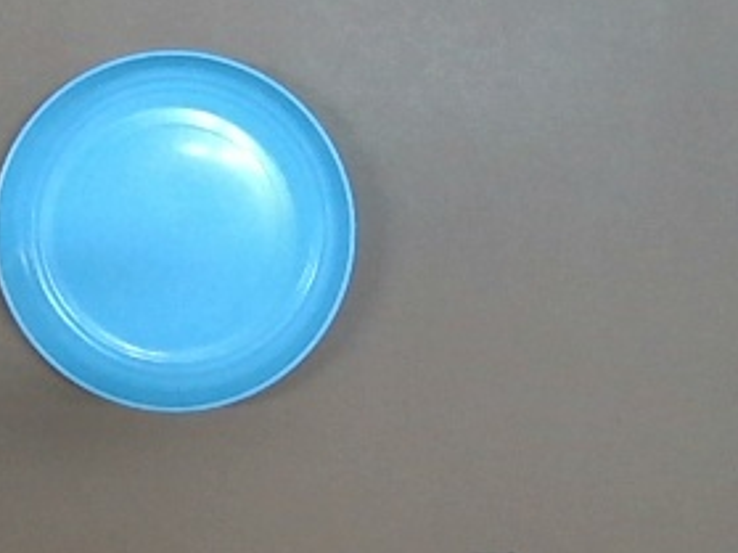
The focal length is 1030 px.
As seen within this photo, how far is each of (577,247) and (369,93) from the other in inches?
5.80

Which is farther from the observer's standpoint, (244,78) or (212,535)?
(212,535)

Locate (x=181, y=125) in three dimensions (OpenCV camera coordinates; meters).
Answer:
(-0.104, -0.083, 0.555)

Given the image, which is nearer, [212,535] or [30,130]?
[30,130]

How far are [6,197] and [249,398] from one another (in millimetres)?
178

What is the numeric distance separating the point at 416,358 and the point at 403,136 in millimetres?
127

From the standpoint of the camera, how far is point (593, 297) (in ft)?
1.985

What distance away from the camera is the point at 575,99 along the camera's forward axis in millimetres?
588

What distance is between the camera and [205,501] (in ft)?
1.950

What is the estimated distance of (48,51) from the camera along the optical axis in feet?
1.795

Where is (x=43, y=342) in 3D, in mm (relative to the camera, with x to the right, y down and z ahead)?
(-178, 36, 548)

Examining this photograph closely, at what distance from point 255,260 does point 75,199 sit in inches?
4.16

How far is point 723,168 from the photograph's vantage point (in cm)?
60.4

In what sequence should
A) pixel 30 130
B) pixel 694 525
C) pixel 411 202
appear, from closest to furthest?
pixel 30 130 → pixel 411 202 → pixel 694 525

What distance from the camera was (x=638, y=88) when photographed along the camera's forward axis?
0.591 meters

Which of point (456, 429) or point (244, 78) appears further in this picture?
point (456, 429)

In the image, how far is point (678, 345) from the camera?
615 millimetres

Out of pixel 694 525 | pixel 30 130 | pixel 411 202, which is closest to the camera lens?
pixel 30 130

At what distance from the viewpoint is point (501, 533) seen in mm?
619

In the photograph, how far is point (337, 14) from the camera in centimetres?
56.5

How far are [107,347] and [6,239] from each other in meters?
0.082

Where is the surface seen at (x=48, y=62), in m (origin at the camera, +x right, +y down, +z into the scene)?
(-0.178, -0.119, 0.548)

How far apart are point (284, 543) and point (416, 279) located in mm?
172
